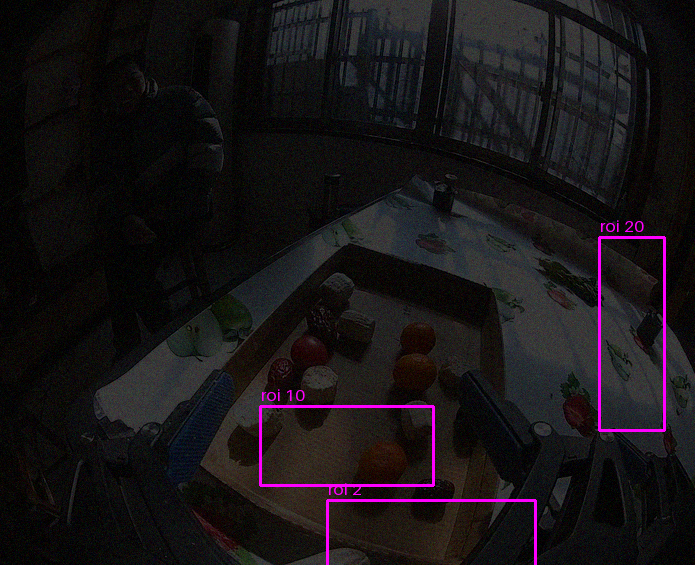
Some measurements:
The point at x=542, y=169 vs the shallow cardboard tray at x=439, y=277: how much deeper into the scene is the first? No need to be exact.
Approx. 689 mm

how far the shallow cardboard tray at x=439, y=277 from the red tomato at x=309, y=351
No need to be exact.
Approx. 188 mm

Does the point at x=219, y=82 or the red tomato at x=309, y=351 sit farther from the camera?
The point at x=219, y=82

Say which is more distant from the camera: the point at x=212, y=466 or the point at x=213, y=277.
The point at x=213, y=277

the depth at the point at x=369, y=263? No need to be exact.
Approx. 342 mm

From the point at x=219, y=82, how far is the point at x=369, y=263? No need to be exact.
Approx. 1728 mm

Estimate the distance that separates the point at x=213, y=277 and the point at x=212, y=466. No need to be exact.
Approx. 1599 mm

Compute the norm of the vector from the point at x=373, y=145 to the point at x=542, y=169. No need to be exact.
Approx. 932 mm

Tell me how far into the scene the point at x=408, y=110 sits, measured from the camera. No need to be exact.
Approx. 1212 mm

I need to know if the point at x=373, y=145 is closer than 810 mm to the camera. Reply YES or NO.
NO

